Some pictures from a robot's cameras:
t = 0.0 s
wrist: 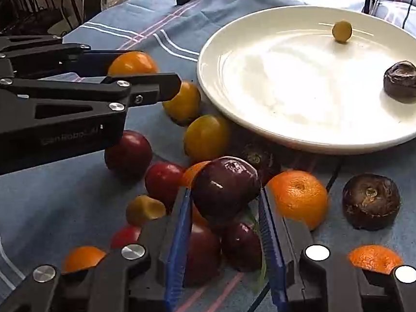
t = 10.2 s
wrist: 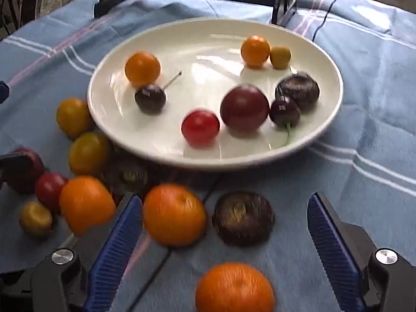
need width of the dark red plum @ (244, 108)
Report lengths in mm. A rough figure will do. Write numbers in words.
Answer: forty-one millimetres
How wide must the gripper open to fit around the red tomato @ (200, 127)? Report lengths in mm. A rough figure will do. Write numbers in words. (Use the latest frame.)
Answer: thirty millimetres
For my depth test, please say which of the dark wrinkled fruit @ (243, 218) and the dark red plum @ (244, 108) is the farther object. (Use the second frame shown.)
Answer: the dark red plum
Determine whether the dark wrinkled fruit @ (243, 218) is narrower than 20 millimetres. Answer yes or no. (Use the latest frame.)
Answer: no
